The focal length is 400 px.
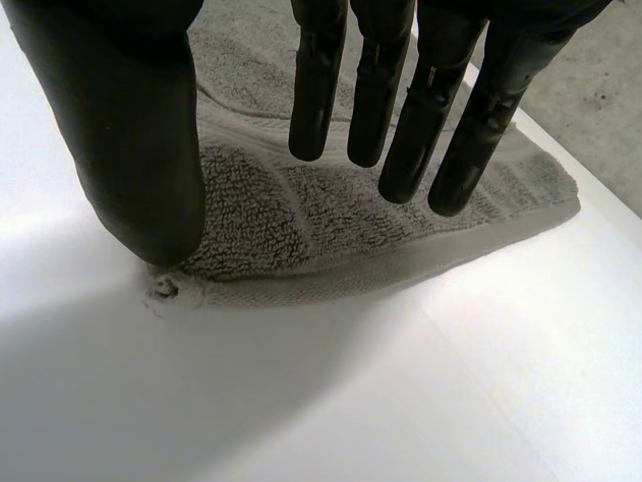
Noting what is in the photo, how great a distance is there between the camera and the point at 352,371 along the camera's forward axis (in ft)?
0.430

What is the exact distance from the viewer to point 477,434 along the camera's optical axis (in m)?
0.142

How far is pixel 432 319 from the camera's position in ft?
0.539

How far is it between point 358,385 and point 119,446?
7.0cm

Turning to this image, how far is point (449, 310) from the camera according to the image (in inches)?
6.81

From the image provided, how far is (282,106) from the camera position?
0.196m

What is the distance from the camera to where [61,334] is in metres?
0.098

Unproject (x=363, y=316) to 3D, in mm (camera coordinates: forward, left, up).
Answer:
(147, -16, -28)

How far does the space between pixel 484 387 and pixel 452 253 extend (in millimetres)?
66

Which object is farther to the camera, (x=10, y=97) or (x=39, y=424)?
(x=10, y=97)

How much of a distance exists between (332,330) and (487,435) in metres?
0.069

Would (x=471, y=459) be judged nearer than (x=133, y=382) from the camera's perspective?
No

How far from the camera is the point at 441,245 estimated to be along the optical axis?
0.197m

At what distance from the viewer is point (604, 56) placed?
537 mm

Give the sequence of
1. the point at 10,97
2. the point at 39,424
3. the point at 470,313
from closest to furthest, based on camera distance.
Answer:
the point at 39,424 → the point at 10,97 → the point at 470,313

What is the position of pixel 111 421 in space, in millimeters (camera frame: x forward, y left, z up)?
(92, 49, -42)

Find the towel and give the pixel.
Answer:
[299,220]
